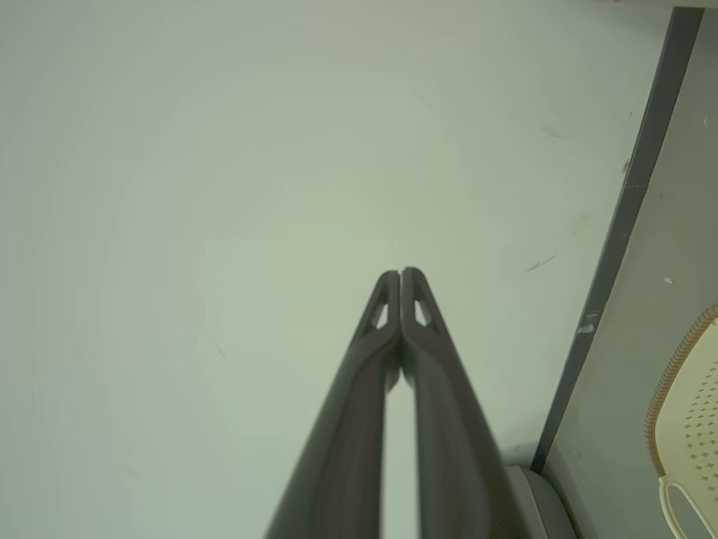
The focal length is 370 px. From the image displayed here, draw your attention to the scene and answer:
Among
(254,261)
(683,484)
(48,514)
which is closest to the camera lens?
(683,484)

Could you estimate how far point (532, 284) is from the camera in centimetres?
67.7

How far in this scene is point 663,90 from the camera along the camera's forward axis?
0.497m

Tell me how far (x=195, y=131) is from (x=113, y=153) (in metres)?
0.113

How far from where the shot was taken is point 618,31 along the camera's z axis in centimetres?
45.4

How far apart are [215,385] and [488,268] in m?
0.553

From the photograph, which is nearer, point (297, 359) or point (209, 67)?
point (209, 67)

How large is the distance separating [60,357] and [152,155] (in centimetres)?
40.4

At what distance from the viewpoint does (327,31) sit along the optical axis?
43.8 centimetres

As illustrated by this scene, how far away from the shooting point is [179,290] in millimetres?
605

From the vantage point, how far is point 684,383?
422 mm

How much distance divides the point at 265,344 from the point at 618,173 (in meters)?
0.682

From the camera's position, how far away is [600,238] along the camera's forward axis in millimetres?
655

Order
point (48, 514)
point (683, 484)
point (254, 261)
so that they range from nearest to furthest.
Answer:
point (683, 484)
point (254, 261)
point (48, 514)

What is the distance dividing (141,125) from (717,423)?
0.820 metres

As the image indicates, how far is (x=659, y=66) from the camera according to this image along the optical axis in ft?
1.583

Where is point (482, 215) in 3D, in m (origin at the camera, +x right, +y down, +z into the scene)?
(0.207, -0.092, 0.607)

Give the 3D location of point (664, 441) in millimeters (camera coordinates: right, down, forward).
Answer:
(382, 216, 429)

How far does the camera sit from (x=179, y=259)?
22.75 inches

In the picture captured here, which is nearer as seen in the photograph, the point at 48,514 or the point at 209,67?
the point at 209,67

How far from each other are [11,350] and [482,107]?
2.751ft

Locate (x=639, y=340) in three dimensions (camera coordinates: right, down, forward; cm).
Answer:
(50.6, 12.9, 62.7)
